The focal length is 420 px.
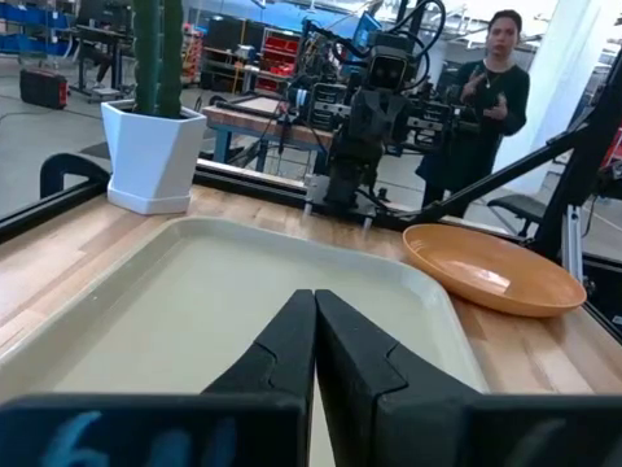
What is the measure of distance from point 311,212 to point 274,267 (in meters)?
0.247

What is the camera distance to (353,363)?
7.0cm

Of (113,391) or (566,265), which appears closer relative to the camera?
(113,391)

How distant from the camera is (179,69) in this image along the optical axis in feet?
1.878

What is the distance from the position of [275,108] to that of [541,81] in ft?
9.782

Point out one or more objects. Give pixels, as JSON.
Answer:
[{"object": "table", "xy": [237, 348]}]

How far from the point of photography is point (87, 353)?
1.024 ft

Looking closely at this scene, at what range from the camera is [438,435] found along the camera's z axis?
0.044 m

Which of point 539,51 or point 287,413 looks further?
point 539,51

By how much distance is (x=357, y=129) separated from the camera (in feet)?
1.869

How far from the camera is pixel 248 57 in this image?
443.1 cm

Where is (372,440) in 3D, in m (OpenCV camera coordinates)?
(0.009, 0.031, 0.063)

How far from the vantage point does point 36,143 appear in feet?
11.774

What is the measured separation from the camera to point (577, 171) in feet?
2.294

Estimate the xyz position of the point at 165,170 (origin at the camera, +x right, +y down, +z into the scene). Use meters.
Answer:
(-0.202, -0.087, 0.566)

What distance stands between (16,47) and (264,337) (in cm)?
588.0

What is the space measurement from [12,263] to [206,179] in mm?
400

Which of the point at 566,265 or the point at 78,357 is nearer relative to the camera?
the point at 78,357
